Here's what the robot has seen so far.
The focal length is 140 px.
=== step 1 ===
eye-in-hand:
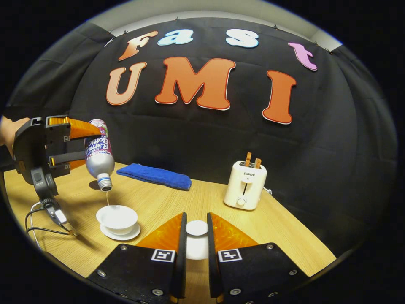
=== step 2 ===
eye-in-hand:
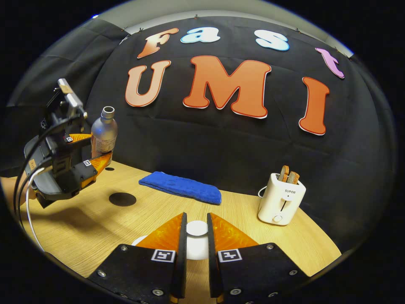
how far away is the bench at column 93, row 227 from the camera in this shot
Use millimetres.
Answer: 195
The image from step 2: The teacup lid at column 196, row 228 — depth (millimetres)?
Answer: 111
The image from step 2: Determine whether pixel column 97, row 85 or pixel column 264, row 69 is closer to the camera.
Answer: pixel column 264, row 69
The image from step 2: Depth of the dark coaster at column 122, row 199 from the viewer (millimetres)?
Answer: 382
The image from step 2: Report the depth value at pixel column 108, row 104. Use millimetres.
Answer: 718
